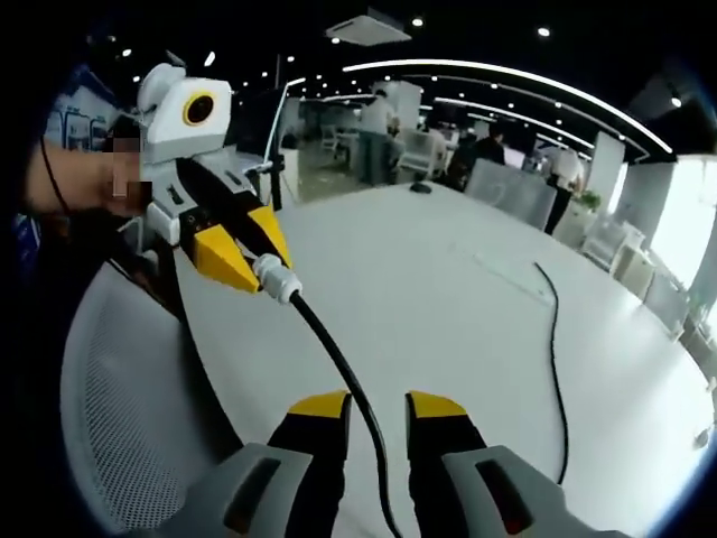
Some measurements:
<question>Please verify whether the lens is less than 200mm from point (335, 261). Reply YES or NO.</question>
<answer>NO</answer>
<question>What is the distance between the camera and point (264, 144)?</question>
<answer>537mm</answer>
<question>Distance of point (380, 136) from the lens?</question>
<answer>3057mm</answer>
